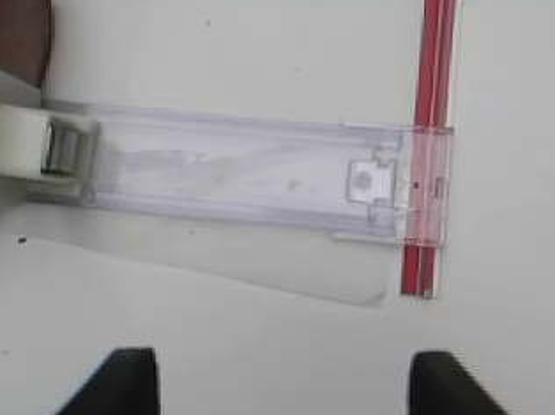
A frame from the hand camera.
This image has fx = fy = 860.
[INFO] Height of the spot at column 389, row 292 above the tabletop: 0 inches.
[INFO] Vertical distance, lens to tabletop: 11 inches.
